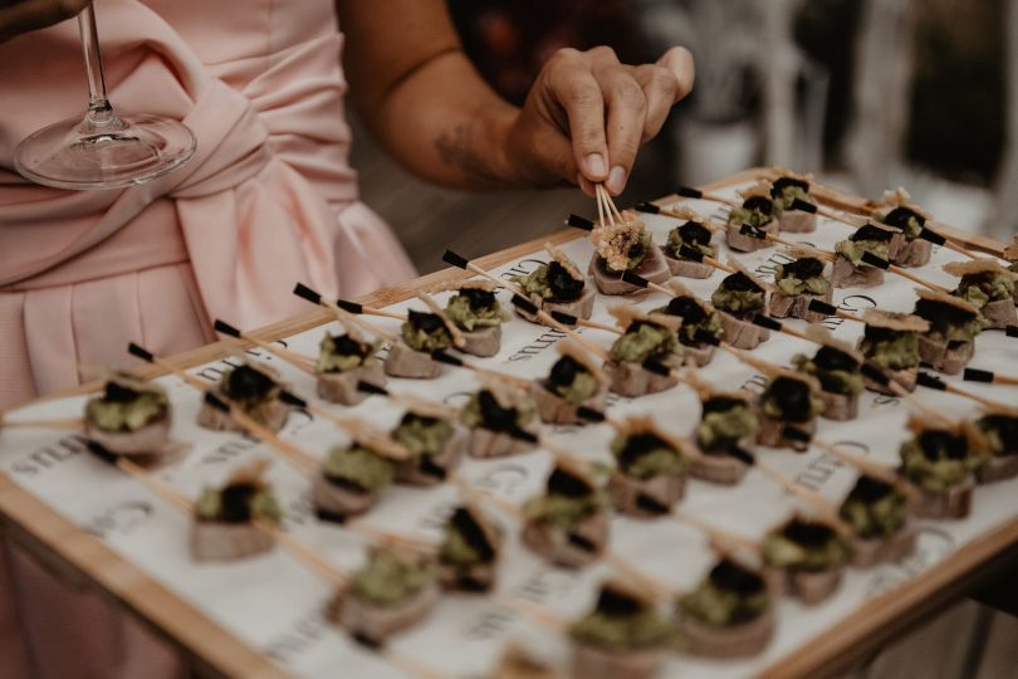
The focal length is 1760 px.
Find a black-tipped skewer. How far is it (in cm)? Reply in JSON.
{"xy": [267, 346], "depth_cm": 76.3}
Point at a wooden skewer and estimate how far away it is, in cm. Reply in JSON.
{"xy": [258, 524], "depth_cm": 64.2}
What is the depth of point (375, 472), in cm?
66.0
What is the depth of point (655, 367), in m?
0.737
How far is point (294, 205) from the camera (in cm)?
93.4
